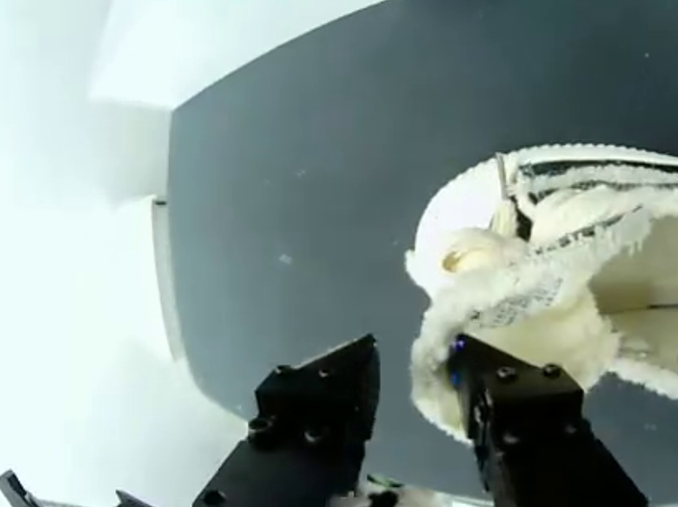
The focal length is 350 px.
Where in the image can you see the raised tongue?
(515, 298)

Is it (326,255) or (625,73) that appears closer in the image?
(625,73)

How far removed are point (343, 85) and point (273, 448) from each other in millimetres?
249

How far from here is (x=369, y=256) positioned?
25.0cm

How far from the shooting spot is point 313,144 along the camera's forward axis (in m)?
0.272

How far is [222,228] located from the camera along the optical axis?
36.6 cm

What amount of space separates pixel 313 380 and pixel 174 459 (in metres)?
1.613

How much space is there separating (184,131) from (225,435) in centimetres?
150.6

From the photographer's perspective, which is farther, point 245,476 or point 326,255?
point 326,255

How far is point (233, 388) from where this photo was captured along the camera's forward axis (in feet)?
1.331

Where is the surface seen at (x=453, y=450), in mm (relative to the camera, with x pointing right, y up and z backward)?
(78, -153, -227)

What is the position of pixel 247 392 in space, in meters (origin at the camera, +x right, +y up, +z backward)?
(-0.115, -0.164, -0.386)

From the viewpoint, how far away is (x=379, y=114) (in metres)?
0.232

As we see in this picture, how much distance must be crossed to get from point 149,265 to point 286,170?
0.787m

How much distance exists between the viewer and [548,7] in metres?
0.148

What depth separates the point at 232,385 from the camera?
0.407 metres

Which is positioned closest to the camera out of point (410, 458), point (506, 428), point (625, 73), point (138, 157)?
point (506, 428)

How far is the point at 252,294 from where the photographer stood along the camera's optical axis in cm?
34.5
